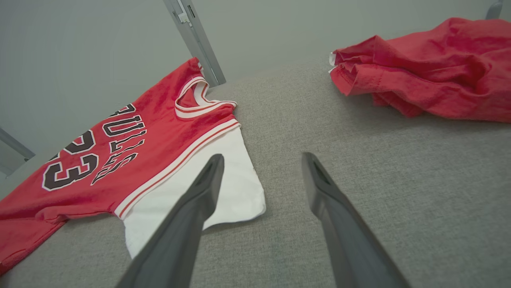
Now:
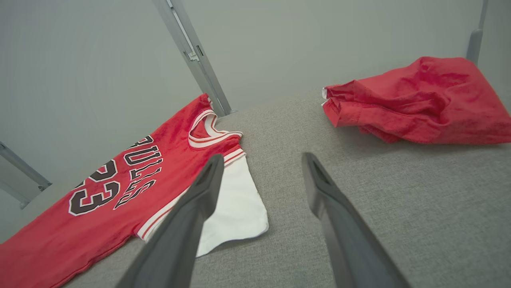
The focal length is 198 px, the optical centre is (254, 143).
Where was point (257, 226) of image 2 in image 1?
[252, 208]
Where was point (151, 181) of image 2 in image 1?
[132, 154]
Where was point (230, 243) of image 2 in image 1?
[218, 227]
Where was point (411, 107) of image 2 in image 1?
[441, 73]
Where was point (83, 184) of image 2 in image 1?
[57, 156]
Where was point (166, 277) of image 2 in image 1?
on the gripper
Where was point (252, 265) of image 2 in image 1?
[242, 255]
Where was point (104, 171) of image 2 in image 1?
[81, 142]
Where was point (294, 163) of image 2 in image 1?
[295, 138]
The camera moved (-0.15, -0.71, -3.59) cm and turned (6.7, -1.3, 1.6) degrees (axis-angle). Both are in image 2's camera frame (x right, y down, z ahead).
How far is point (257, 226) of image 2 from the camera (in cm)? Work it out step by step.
Same point in image 1: (252, 208)
Lens distortion: small
Without the rotation = (252, 208) rotated by (-6.7, 1.3, -1.6) degrees = (259, 235)
Shift in y = 235 − 226 = 9 px, too small to triangulate
Depth ≈ 19.0 cm
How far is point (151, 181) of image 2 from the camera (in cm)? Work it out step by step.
Same point in image 1: (132, 154)
Lens distortion: small
Without the rotation = (132, 154) rotated by (-6.7, 1.3, -1.6) degrees = (137, 181)
Shift in x = 137 − 151 = -14 px
Pixels from centre = 137 − 254 = -117 px
Depth = (focal length × move right − pixels from centre × move ahead) / shift = (198 × (-0.15) − (-117) × (-3.59)) / (-14) = (-29.7 − 420.03) / (-14) = -449.73 / (-14) = 32.1 cm
